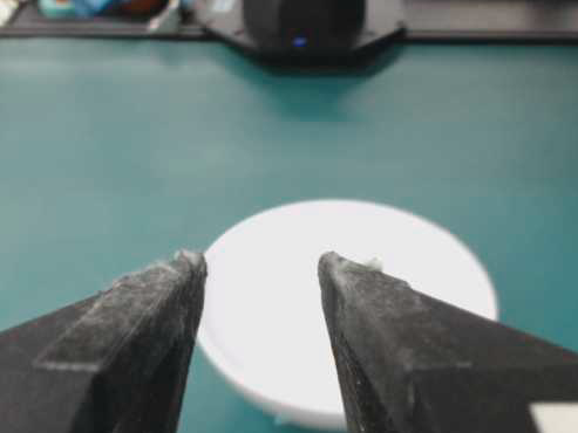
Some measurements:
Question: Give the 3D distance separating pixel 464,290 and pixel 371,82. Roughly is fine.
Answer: 34 cm

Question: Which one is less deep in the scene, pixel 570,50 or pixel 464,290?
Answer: pixel 464,290

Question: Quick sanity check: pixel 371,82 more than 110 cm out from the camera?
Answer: no

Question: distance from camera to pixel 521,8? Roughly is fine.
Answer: 85 cm

